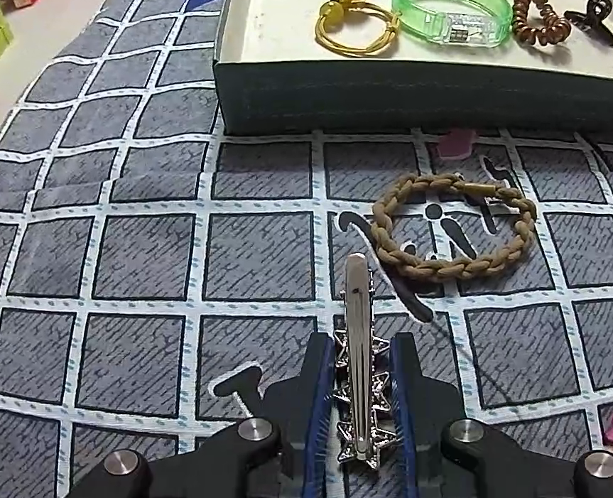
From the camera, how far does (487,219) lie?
156mm

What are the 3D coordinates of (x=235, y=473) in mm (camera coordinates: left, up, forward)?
(13, -39, 69)

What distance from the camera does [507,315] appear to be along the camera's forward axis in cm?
13.5

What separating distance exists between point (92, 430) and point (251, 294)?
0.232ft

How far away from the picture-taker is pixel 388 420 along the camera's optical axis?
119 mm

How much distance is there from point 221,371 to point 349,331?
0.041 meters

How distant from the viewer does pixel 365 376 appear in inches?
4.81

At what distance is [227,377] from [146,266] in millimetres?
51

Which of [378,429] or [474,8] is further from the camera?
[474,8]

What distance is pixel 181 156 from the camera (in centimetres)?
17.5

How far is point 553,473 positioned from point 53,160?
220mm

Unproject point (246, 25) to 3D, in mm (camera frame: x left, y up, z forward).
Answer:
(38, 129, 230)

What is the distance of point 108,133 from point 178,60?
0.196 feet

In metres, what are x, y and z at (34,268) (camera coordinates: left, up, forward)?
(0.109, -0.008, 0.151)

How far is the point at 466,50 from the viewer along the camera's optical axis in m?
0.212

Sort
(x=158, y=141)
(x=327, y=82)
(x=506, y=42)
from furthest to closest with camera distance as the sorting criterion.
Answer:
(x=506, y=42) > (x=158, y=141) > (x=327, y=82)

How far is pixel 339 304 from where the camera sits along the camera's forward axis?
0.140 metres

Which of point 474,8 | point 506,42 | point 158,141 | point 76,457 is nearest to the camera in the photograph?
point 76,457

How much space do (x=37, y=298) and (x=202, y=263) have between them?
2.72 inches

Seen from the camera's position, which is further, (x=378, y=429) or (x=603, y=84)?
(x=603, y=84)

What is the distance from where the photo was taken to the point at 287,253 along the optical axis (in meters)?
0.151

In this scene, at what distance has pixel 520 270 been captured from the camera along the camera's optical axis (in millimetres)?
144
